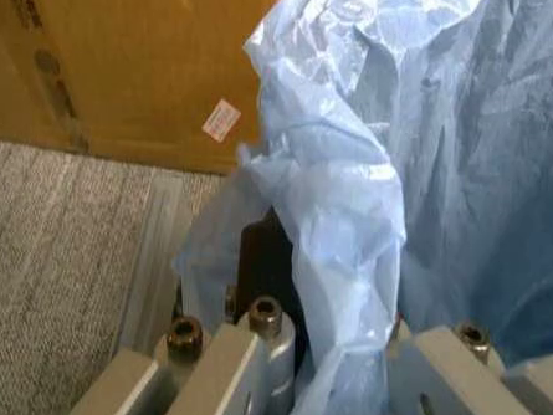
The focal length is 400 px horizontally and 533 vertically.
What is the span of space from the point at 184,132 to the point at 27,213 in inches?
8.23

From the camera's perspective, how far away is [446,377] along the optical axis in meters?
0.074

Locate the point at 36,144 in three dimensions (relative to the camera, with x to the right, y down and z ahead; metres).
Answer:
(-0.325, -0.064, 0.533)

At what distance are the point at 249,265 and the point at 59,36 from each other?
1.325 feet

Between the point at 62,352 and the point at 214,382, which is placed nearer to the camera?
the point at 214,382

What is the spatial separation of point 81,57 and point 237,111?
6.91 inches

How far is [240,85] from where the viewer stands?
1.425 ft

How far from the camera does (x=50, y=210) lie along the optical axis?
489 millimetres

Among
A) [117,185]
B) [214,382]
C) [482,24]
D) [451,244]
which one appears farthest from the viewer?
[117,185]

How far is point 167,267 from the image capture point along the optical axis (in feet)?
1.197

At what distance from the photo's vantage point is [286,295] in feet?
0.364

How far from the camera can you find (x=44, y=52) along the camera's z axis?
17.03 inches

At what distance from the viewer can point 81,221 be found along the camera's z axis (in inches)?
19.02

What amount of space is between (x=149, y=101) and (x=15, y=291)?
0.716ft

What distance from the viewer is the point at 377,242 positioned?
0.315 ft

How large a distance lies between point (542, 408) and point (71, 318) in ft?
1.470

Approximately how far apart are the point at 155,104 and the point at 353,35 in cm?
38.8

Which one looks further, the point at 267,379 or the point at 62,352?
the point at 62,352

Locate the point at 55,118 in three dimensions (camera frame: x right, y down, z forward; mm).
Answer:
(-277, -83, 494)

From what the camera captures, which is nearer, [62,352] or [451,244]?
[451,244]

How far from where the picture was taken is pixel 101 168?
524mm

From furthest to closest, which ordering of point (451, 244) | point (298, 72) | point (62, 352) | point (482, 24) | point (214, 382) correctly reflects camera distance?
point (62, 352), point (451, 244), point (482, 24), point (298, 72), point (214, 382)

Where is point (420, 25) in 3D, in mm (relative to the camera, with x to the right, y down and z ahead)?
(44, -41, 122)
